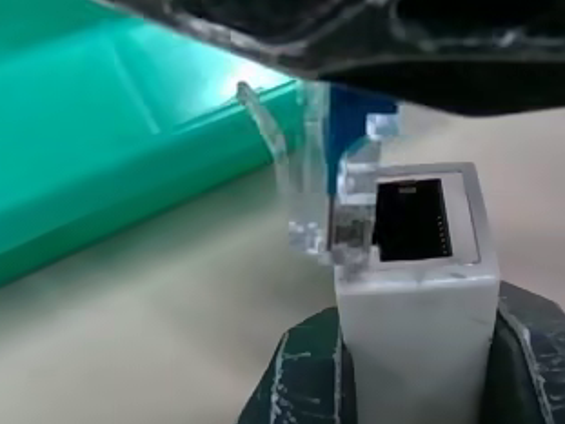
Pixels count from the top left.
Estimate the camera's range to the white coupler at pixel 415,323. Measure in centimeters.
7.8
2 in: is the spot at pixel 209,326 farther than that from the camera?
Yes
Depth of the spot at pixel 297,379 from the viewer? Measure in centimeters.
7.1
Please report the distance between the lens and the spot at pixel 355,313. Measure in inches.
3.1
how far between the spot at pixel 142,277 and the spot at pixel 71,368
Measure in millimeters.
23
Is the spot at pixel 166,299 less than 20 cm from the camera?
Yes
